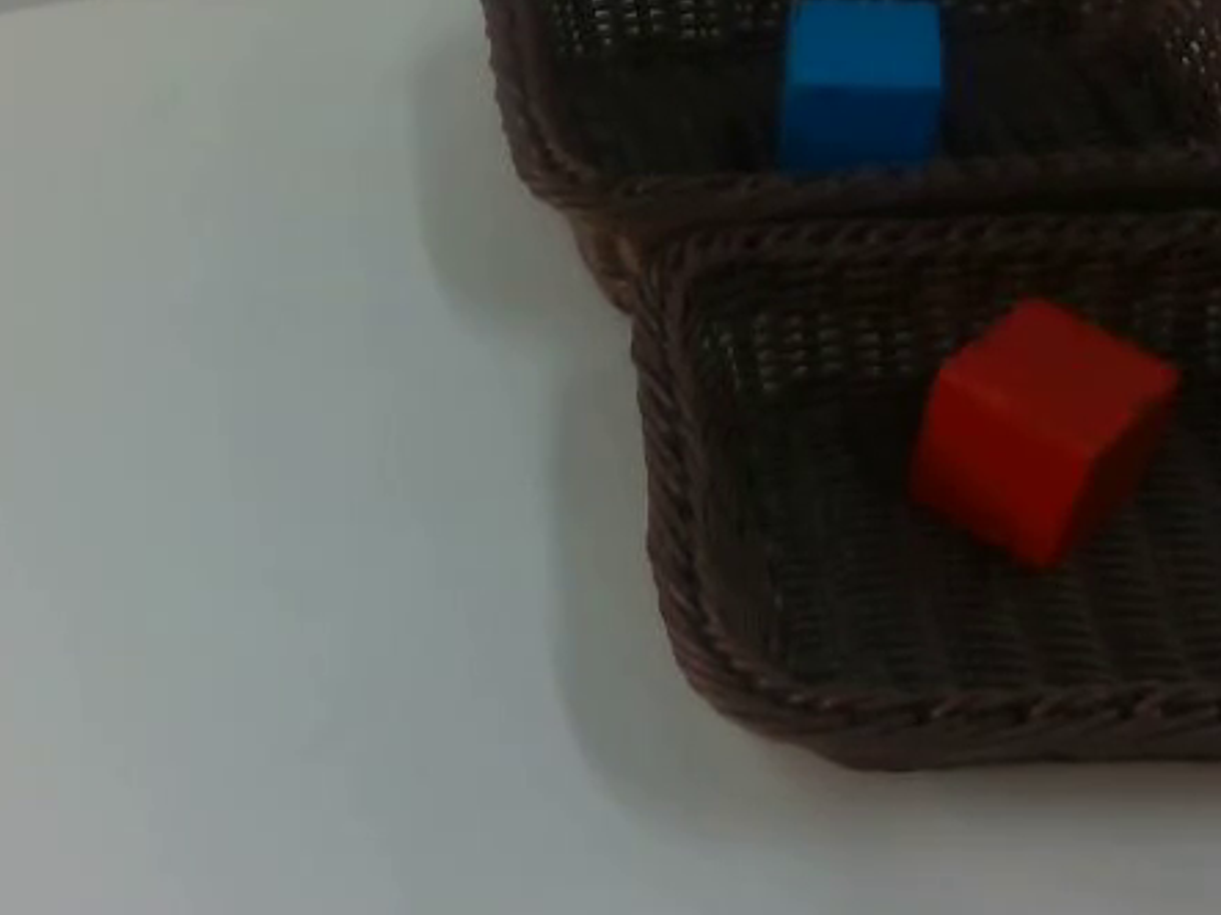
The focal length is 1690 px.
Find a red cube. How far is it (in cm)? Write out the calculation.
Location: (1040, 425)
Edge pixels: (978, 535), (1091, 327)
Size in pixels = √((1091 - 978)² + (535 - 327)²) = 237 px
True size ≈ 6.6 cm
Distance from the camera = focal length × true size / size in pixels = 1690 × 6.6 / 237 = 47.1 cm
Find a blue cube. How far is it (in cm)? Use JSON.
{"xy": [861, 78], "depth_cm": 56.0}
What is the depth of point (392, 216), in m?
0.63
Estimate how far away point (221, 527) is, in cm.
53.0
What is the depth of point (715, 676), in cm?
41.1
